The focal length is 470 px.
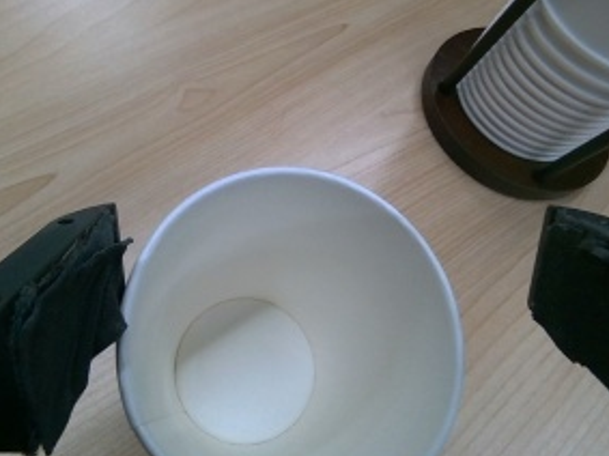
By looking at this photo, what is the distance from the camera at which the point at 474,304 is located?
21.5cm

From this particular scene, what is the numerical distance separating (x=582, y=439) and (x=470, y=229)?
100mm

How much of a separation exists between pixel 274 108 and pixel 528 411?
17.7 centimetres

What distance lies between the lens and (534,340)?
0.215 metres

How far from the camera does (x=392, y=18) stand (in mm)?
277

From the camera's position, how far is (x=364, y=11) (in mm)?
273

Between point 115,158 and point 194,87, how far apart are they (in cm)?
5.4

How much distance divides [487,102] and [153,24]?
17.0cm

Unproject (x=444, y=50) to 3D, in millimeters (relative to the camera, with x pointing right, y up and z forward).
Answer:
(77, 98, 260)

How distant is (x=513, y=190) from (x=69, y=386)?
0.730 feet

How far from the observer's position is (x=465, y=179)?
0.242 meters

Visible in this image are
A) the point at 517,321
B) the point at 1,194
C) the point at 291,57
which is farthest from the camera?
the point at 291,57

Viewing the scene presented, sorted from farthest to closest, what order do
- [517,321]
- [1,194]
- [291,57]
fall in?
[291,57] → [517,321] → [1,194]

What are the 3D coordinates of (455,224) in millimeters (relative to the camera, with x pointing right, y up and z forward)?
(72, 2, 229)

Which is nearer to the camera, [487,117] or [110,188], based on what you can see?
[110,188]

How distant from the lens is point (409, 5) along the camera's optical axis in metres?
0.284

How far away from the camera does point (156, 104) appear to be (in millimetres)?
216

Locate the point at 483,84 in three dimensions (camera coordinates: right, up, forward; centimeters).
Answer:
(8.5, 6.9, 22.7)

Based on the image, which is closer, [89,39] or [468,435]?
[468,435]

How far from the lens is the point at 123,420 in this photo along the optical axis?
16.4 centimetres

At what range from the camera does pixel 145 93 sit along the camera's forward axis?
21.7cm

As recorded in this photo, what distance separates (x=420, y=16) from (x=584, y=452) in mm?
241

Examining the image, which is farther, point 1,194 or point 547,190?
point 547,190
